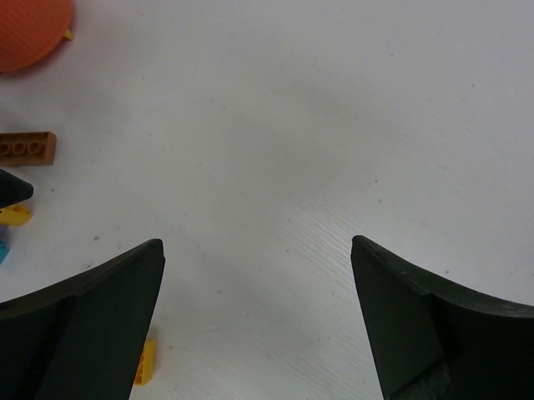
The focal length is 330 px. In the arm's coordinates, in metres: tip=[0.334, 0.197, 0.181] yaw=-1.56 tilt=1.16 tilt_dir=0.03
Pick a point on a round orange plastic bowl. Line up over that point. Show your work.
Round orange plastic bowl: at (34, 25)
Where the gripper would land: (270, 271)
Error right in the image ≈ -0.221 m
Error up in the image ≈ 0.228 m
Image right, in the arm's axes = (cos(yaw), sin(yaw)) = (cos(-1.56), sin(-1.56)) = (0.011, -1.000)
Image up, in the arm's axes = (-sin(yaw), cos(yaw)) = (1.000, 0.011)
Move = error right × image right + error up × image up = -0.221 × (0.011, -1.000) + 0.228 × (1.000, 0.011) = (0.226, 0.224) m
New position = tip + move = (0.334, 0.197) + (0.226, 0.224) = (0.560, 0.421) m
Distance to move = √(0.226² + 0.224²) = 0.318 m
Lined up before the move (within 0.02 m)? 0.318 ≥ 0.02, so no
